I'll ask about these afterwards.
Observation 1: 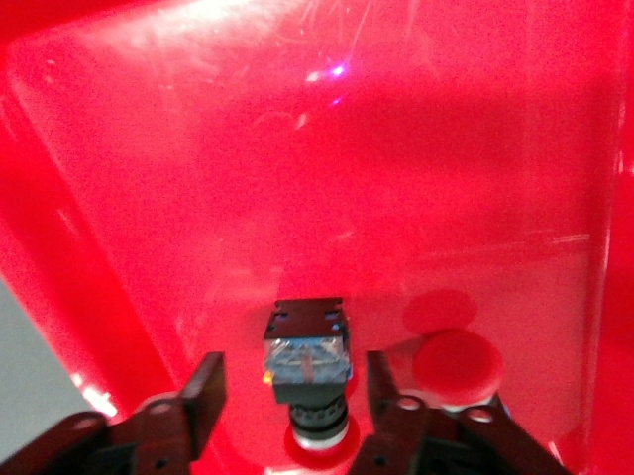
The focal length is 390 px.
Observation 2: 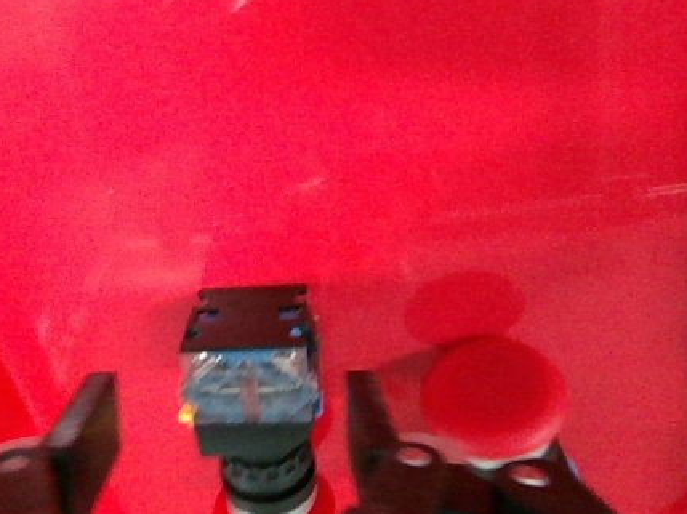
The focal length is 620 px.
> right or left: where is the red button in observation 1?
right
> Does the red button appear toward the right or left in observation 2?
right
